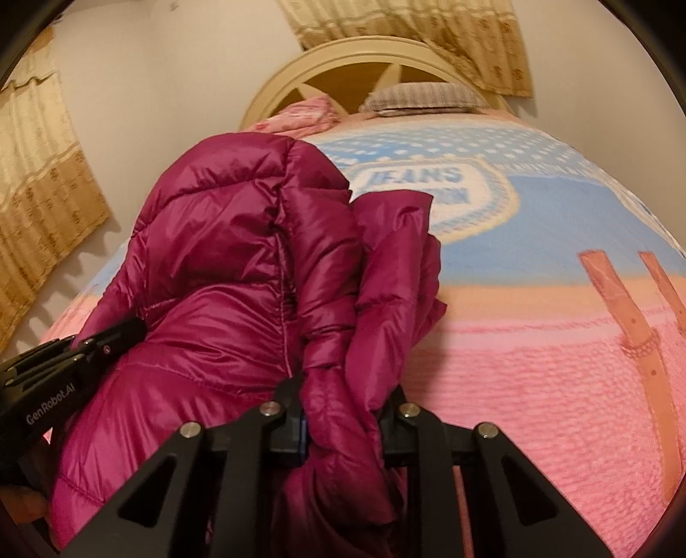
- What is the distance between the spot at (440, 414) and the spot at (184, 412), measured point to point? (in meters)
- 0.136 meters
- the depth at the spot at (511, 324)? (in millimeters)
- 167 millimeters
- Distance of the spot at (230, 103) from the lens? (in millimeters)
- 1454 millimeters
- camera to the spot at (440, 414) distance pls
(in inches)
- 5.4 inches
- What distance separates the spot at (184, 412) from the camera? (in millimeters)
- 83 millimeters
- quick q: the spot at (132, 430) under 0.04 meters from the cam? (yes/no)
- no
